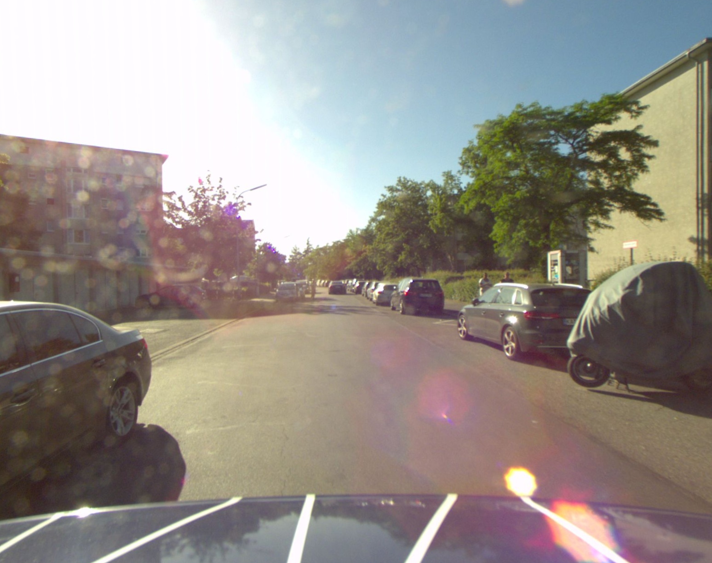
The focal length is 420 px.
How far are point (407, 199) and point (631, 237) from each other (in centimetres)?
3549

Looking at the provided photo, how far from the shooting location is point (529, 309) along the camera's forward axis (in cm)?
775

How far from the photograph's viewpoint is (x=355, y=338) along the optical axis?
1175cm

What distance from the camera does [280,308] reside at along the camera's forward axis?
24.6 meters

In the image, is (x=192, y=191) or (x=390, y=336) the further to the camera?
(x=192, y=191)

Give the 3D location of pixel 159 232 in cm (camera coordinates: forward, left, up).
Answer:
(4215, 2088, 511)

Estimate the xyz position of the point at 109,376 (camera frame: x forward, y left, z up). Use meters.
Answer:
(3.76, 2.38, -0.91)

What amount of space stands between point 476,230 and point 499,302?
44661 millimetres

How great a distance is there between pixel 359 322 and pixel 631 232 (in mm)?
19726

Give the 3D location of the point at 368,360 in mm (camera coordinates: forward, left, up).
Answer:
(8496, -195, -1596)

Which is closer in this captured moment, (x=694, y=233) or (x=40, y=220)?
(x=694, y=233)

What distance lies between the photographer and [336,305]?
25.9m

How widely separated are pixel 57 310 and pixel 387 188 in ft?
167

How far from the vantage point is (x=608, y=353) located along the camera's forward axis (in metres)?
5.82

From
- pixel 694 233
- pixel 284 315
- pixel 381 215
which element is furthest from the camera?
pixel 381 215

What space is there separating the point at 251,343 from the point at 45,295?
38.5 feet

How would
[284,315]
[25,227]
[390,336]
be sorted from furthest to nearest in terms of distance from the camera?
[25,227] > [284,315] > [390,336]

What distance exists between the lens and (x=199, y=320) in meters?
17.6

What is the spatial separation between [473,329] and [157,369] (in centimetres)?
690

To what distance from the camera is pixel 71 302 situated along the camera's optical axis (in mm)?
18264

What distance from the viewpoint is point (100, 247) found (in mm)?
42730

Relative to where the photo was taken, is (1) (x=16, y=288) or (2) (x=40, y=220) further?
(2) (x=40, y=220)

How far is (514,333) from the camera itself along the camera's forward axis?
7.80 meters
